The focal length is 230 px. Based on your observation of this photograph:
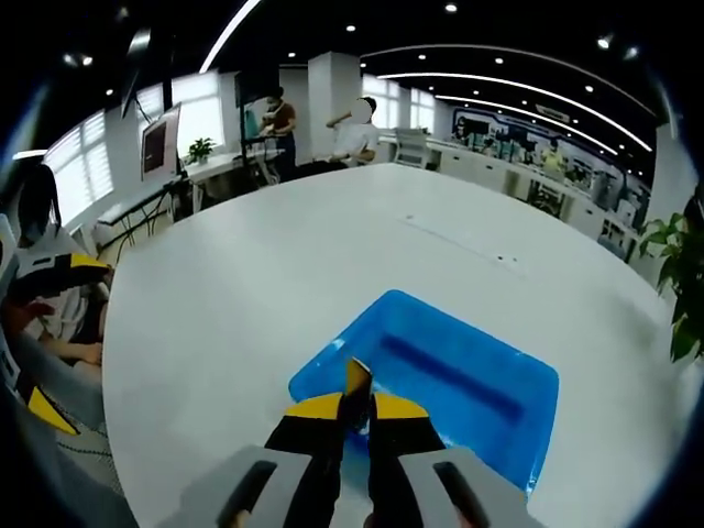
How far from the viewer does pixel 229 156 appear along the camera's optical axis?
76.09 inches

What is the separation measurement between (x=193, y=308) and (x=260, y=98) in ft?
5.455

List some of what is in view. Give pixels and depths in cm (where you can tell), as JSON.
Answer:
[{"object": "tweezers", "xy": [356, 380]}, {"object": "container", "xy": [463, 374], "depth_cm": 17.5}]

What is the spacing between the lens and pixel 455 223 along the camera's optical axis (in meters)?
0.446

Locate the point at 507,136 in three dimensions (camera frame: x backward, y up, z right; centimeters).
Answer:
(-330.0, 292.7, 312.1)

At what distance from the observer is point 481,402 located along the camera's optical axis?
0.517 feet

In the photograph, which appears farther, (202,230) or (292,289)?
(202,230)

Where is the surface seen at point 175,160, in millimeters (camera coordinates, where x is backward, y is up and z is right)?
(-436, 334, -497)

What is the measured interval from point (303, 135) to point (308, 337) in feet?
14.883

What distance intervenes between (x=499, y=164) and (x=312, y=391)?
248.4 centimetres

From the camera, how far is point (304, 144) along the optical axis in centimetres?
378.3

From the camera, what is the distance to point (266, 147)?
1841 millimetres

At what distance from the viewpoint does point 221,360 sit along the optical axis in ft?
0.638

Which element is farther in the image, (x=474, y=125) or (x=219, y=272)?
(x=474, y=125)

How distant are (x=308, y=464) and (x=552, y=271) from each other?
18.67 inches

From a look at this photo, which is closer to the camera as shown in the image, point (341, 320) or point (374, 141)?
point (341, 320)

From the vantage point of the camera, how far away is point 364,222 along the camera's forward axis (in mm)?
435

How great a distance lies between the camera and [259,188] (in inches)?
79.79
